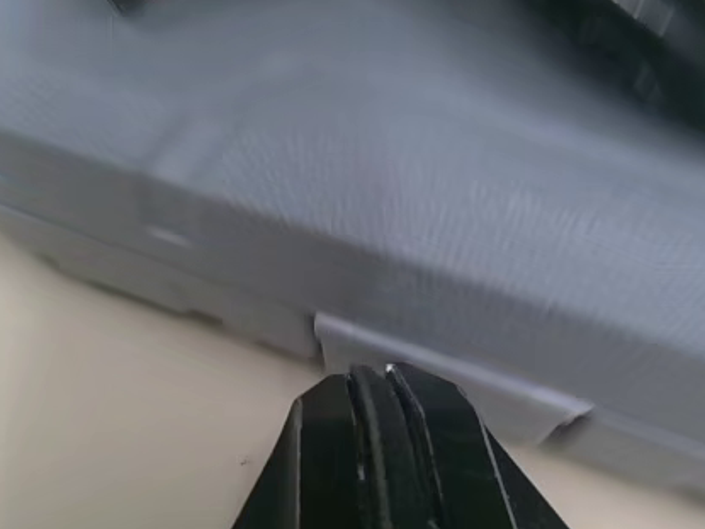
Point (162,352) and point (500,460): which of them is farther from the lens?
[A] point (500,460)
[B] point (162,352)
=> [B]
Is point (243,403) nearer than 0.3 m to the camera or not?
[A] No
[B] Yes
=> [B]
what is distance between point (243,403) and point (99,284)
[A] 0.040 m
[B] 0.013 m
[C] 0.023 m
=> [A]
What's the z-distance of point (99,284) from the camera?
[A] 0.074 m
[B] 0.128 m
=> [B]
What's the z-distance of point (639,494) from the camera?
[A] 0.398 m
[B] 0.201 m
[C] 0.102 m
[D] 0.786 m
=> [C]
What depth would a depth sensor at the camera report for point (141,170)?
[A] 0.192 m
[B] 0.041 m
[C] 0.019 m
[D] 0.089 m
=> [D]
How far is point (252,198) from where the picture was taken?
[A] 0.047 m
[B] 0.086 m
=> [B]
